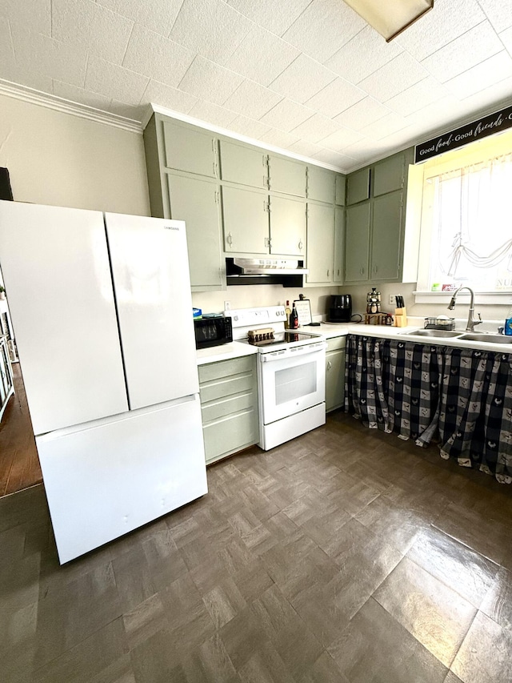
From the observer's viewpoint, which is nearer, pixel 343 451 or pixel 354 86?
pixel 354 86

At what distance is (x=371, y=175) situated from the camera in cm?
285

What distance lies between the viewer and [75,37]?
1.35m

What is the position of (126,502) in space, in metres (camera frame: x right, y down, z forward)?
(-0.71, 0.88, 1.50)

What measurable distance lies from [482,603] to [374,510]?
56cm

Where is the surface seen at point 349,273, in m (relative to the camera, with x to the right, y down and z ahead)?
(1.09, -0.80, 3.20)

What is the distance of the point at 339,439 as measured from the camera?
2.42 metres

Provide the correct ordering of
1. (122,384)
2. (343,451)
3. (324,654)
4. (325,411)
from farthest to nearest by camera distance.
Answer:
1. (325,411)
2. (343,451)
3. (122,384)
4. (324,654)

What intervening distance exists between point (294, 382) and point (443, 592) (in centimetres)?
146

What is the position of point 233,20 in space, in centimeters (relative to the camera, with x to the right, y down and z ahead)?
(-11, -152, 129)

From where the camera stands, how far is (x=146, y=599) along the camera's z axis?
1.22 meters

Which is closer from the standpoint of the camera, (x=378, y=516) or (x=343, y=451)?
(x=378, y=516)

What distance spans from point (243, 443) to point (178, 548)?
870 mm

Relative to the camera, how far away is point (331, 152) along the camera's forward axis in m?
2.64

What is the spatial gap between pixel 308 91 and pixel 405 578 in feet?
9.19

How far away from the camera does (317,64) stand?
1.57 meters

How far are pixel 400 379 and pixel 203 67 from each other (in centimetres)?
255

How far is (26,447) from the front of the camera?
2.52 metres

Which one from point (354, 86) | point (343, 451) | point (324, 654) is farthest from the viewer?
point (343, 451)

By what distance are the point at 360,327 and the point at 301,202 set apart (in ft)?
4.61

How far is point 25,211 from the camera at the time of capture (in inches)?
44.3

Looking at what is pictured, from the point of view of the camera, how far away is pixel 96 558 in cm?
143

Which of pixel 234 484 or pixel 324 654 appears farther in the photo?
pixel 234 484
